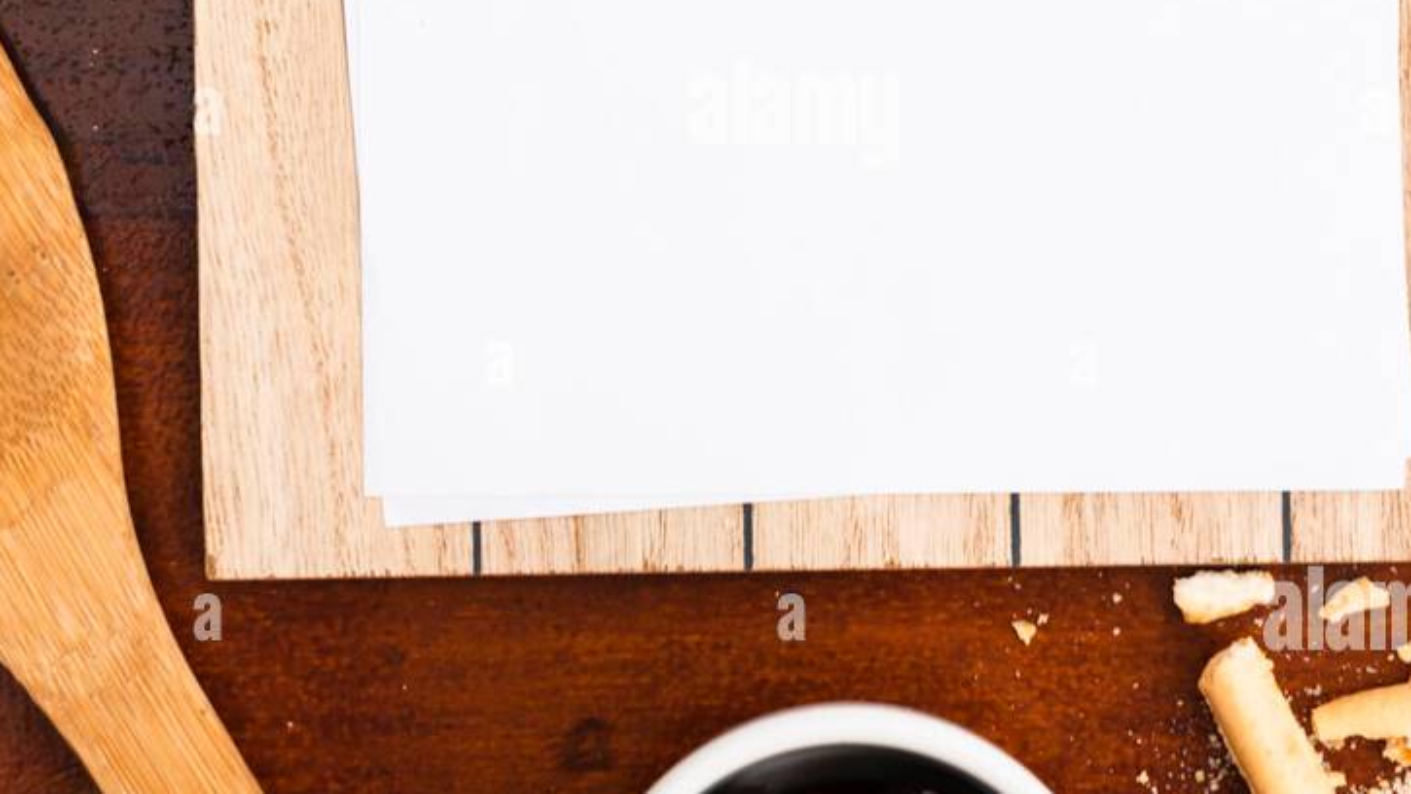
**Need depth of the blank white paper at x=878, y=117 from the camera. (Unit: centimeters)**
35 cm.

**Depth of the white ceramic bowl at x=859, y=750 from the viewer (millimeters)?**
327 mm.

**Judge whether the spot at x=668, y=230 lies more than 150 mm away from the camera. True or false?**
True.

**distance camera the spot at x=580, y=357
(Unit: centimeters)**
35 cm.

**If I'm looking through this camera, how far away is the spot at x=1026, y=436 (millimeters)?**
355 mm.

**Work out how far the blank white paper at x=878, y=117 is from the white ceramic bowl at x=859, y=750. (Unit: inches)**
4 in.

